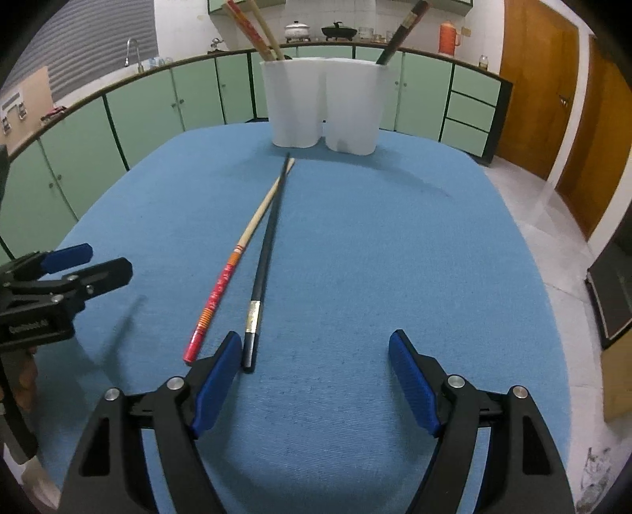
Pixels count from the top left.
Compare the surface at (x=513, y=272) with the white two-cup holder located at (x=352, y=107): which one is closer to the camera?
surface at (x=513, y=272)
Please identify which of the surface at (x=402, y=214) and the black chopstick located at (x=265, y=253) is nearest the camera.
black chopstick located at (x=265, y=253)
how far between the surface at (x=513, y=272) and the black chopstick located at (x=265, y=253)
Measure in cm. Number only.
20.7
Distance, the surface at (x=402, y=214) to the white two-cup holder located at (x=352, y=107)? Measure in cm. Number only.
14.3
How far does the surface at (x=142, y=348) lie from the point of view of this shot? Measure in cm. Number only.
12.1
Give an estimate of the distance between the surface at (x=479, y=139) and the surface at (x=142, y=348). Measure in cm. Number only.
211.3
